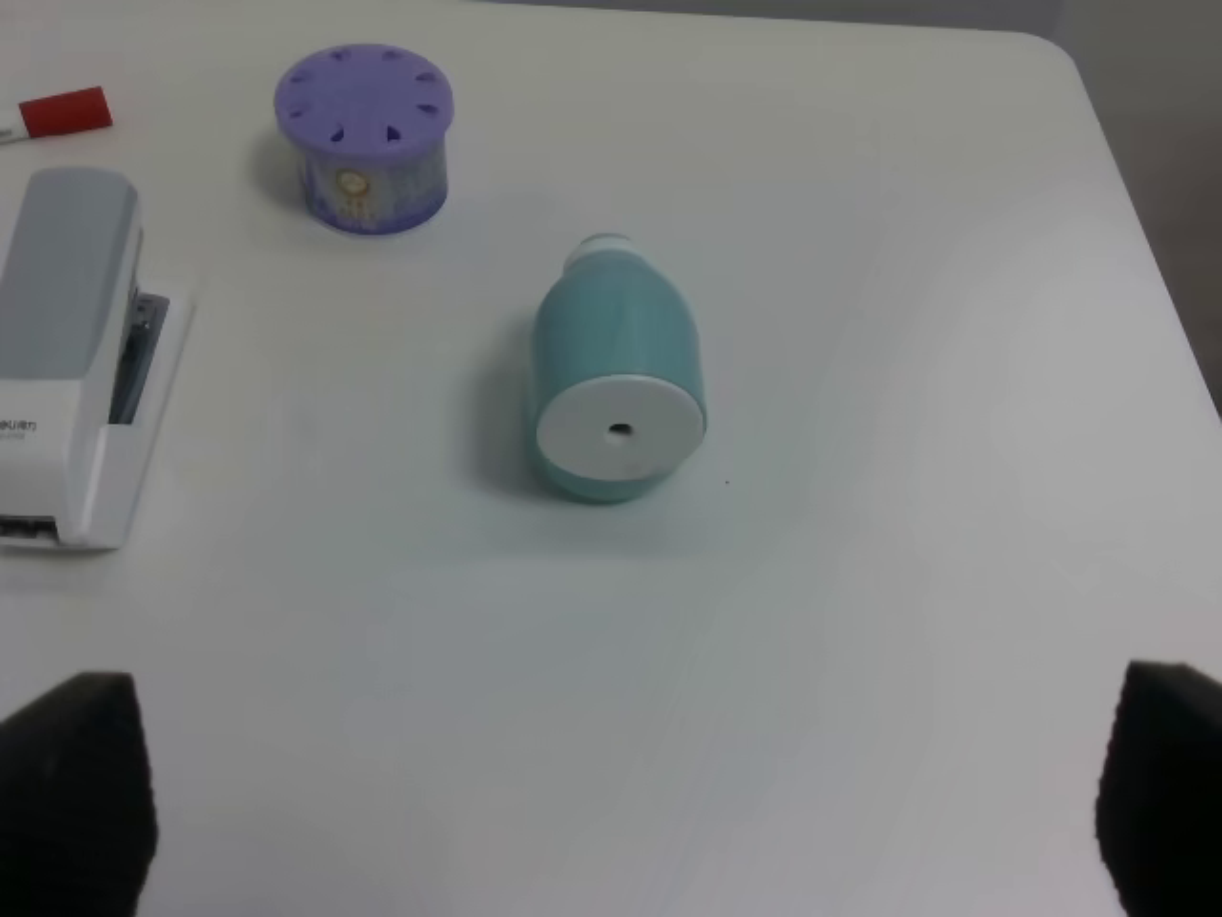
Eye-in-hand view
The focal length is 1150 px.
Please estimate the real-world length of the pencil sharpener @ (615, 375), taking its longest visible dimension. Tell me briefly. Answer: Looks like 0.102 m.
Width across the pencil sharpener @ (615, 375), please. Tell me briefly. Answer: Around 0.059 m across.
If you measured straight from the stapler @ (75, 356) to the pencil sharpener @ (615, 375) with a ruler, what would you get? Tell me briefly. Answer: Somewhere around 0.182 m.
